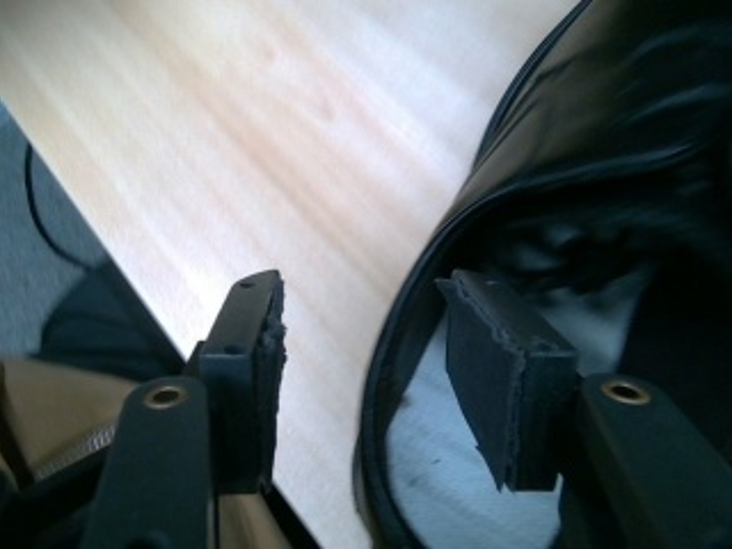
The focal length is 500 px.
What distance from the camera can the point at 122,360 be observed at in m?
0.298

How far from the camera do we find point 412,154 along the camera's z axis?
9.00 inches

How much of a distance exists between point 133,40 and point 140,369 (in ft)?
0.635

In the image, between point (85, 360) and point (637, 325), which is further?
point (85, 360)

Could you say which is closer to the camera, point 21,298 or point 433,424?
point 433,424

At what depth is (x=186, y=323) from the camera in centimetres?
22.8

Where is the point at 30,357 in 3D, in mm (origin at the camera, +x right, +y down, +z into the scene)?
(-226, 57, 317)

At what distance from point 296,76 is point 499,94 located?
9.9 centimetres

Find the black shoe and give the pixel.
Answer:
(643, 172)

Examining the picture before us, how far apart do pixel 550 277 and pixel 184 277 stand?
0.161 m

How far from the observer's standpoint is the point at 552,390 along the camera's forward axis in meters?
0.073

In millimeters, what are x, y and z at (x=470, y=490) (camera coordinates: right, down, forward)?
(38, 79, 184)

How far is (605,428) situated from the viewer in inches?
2.50

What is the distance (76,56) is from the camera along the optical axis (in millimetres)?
278

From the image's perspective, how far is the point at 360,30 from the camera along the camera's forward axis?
24.9 centimetres

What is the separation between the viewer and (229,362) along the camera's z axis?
2.78 inches

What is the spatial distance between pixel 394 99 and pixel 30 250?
44.42 inches

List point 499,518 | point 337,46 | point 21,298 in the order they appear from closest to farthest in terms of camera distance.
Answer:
point 499,518
point 337,46
point 21,298
